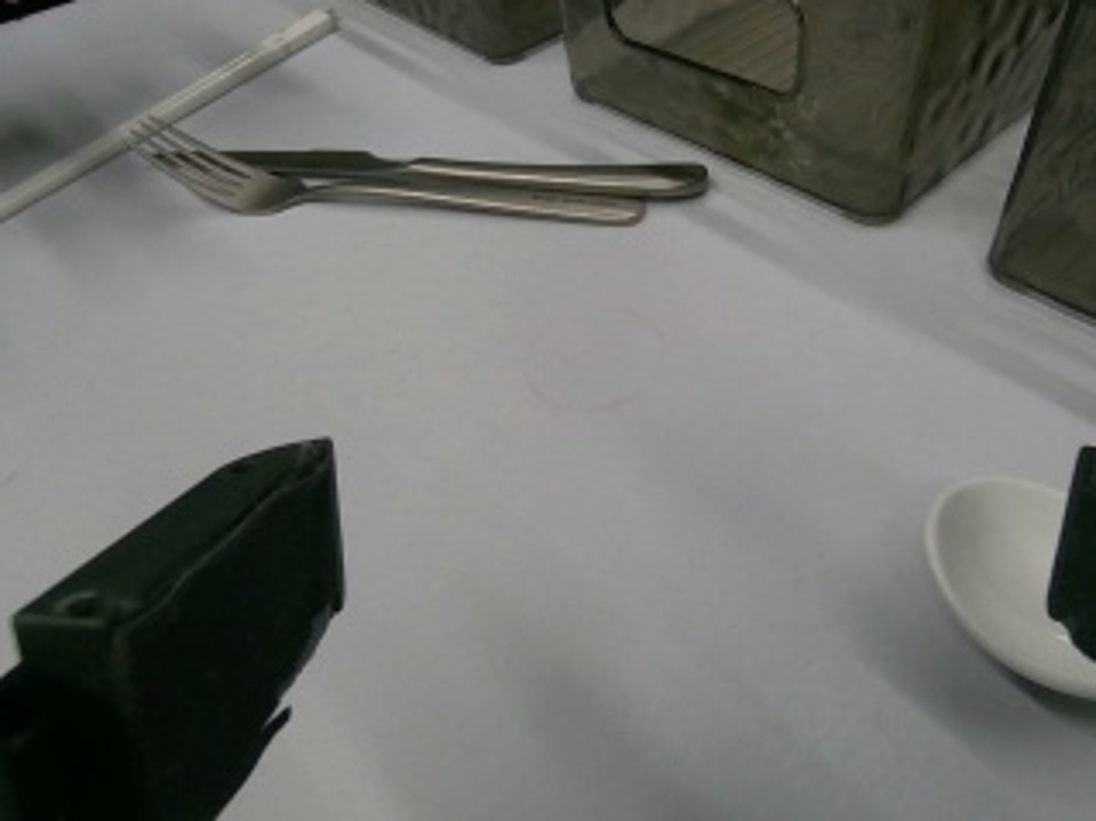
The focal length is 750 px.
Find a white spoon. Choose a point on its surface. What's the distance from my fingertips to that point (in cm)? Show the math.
Where the fingertips would meet: at (676, 452), depth ≈ 11.2 cm
White spoon: at (994, 520), depth ≈ 14.8 cm
Ahead = object depth − fingertip depth = 14.8 − 11.2 = 3.6 cm
Right of the fingertips ≈ 6.6 cm
Down from the fingertips ≈ 1.6 cm
Distance = √(ahead² + right² + down²) = √(3.6² + 6.6² + 1.6²) = 7.7 cm
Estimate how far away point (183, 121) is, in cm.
33.1
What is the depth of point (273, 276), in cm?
24.8
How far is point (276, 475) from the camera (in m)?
0.070
